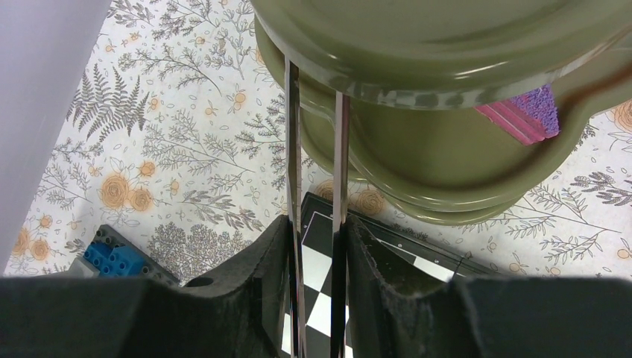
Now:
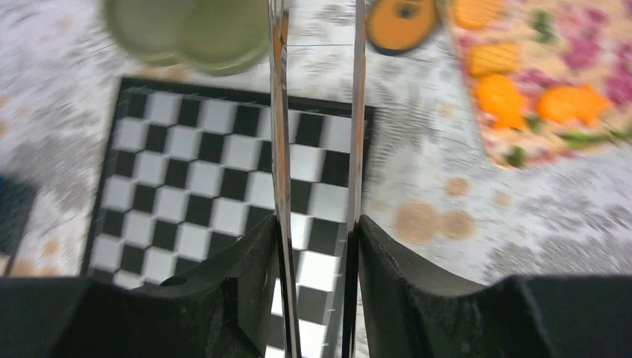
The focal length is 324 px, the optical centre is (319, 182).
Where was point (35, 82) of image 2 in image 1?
[193, 158]
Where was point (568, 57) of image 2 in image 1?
out of view
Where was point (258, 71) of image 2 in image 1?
[480, 228]
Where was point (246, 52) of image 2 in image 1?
[478, 210]
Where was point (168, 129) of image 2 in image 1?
hidden
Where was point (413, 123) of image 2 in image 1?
out of view
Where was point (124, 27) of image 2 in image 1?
[317, 128]
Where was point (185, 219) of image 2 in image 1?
out of view
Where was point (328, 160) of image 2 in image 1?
out of view
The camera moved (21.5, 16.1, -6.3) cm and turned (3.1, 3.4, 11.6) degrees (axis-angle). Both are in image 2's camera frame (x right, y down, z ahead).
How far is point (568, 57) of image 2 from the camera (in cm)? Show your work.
In image 1: out of view, so can't triangulate
Depth by eye ≈ 31.3 cm
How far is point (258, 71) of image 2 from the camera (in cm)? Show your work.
In image 1: (480, 228)
Lens distortion: small
Without the rotation = (480, 228) rotated by (-3.1, -3.4, -11.6) degrees = (465, 214)
Parallax in x = 465 − 258 = 207 px
Pixels from centre = 465 − 319 = 146 px
Depth = (focal length × move right − pixels from centre × move ahead) / parallax = (324 × 21.5 − 146 × (-6.3)) / 207 = (6966 − (-919.8)) / 207 = 7885.8 / 207 = 38.1 cm
